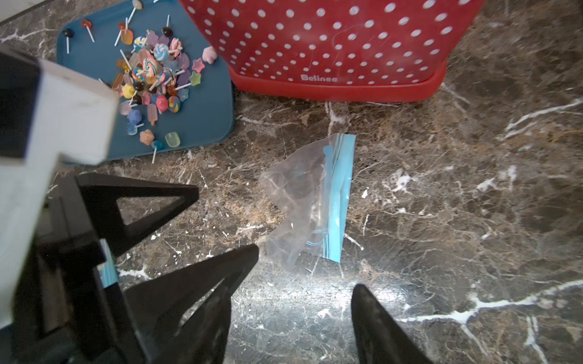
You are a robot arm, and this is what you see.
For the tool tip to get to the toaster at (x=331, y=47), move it 3.6 centimeters to the right, 10.6 centimeters up and 15.5 centimeters forward.
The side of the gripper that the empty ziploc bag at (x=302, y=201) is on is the right.
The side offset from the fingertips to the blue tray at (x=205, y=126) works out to 14.0 centimeters to the left.
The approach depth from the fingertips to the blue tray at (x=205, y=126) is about 26.9 centimeters.
